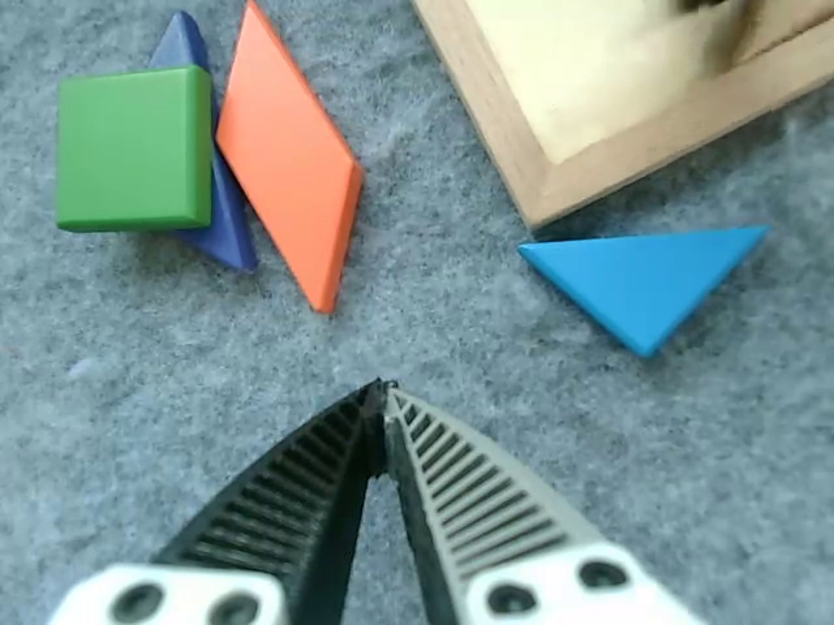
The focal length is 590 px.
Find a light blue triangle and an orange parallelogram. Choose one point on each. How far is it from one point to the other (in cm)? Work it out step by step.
Light blue triangle: pixel (645, 274), depth ≈ 11.3 cm
Orange parallelogram: pixel (287, 155), depth ≈ 12.9 cm
Gap across the image ≈ 7.7 cm
Depth gap = 12.9 − 11.3 = 1.6 cm
Total distance = √(gap across the image² + depth gap²) = √(7.7² + 1.6²) = 7.9 cm
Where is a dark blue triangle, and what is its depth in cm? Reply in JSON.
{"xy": [222, 222], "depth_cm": 13.2}
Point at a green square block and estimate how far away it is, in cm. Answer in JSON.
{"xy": [130, 147], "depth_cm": 12.8}
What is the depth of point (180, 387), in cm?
14.0
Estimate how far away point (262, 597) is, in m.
0.070
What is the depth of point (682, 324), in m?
0.119
